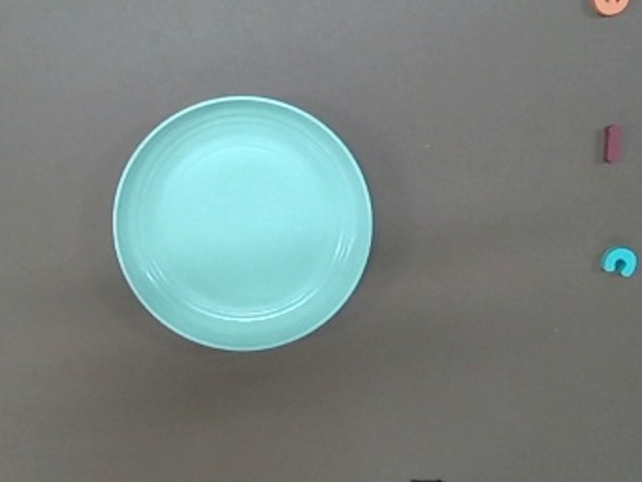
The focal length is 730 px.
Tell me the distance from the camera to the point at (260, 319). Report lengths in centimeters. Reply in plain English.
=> The depth is 58.0 centimetres.
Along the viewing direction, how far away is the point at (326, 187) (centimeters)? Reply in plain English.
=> Roughly 56.7 centimetres.
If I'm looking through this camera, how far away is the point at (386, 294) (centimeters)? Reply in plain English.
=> Roughly 59.8 centimetres.
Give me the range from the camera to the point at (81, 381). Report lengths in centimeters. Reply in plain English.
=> Depth: 59.0 centimetres.
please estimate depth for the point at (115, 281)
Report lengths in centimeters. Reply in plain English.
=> 57.6 centimetres.
